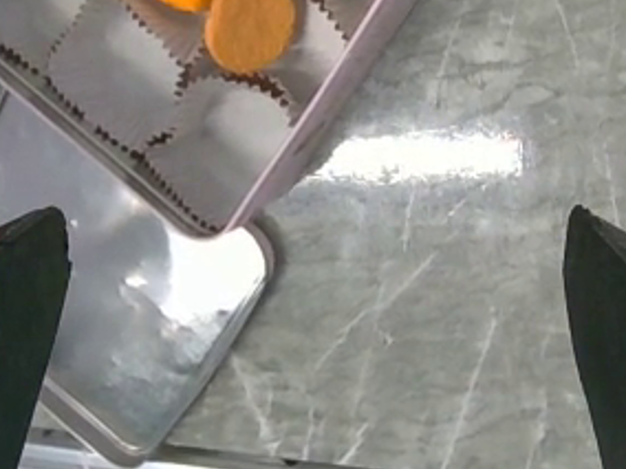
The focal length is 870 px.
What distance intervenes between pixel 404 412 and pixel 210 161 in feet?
0.51

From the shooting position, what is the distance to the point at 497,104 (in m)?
0.36

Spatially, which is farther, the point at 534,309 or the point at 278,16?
the point at 534,309

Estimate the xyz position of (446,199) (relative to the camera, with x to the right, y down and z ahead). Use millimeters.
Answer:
(59, -16, 385)

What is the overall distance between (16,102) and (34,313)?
1.169ft

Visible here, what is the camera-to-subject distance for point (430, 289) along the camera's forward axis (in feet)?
1.33

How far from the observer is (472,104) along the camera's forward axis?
14.35 inches

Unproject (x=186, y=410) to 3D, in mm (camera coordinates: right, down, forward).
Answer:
(-69, 95, 494)

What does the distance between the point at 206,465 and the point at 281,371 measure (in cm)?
8.4

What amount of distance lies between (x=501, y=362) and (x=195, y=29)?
0.670ft

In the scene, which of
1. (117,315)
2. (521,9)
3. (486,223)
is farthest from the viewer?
(117,315)

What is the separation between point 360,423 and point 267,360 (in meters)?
0.06

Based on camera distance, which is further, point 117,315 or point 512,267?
point 117,315

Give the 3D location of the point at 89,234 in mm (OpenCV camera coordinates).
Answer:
(-121, -1, 476)

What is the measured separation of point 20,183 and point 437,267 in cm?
23.8

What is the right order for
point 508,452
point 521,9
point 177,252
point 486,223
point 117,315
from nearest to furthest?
point 521,9, point 486,223, point 508,452, point 177,252, point 117,315

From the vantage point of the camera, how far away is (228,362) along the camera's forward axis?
47.0 cm

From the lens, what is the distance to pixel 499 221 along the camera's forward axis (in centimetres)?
37.9

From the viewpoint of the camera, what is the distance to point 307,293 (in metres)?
0.43

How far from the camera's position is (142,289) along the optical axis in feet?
1.56

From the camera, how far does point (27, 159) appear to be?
47.6cm

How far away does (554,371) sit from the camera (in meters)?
0.40

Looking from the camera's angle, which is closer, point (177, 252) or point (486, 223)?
point (486, 223)
